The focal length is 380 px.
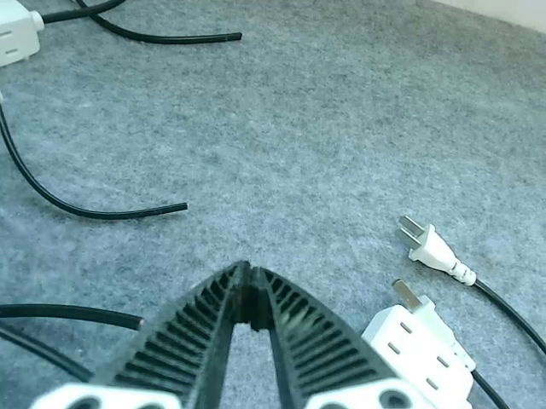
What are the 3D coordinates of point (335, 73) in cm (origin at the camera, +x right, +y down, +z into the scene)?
(4.1, -10.5, 30.8)

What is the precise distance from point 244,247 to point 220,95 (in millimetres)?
115

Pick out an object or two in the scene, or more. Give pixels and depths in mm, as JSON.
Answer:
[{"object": "white outlet block", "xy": [420, 345], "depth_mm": 181}, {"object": "loose two-prong plug", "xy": [431, 247], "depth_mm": 220}]

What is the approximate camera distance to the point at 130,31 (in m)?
0.268

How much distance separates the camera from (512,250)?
25.3 centimetres

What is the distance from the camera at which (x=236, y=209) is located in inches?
8.52

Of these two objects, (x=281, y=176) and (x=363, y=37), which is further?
(x=363, y=37)

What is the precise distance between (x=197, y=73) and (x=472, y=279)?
0.723ft

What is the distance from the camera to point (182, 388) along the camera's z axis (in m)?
0.081

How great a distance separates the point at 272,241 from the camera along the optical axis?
8.31 inches

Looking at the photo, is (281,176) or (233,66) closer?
(281,176)

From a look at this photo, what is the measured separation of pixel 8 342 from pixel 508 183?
0.316m

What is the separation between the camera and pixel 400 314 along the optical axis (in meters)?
0.186

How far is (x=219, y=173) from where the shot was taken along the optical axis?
8.92 inches

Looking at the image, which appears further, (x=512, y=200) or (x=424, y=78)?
(x=424, y=78)

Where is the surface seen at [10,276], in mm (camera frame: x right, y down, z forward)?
(-119, 31, 168)

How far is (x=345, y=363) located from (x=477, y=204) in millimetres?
219

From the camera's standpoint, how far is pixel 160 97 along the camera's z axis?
0.247 m
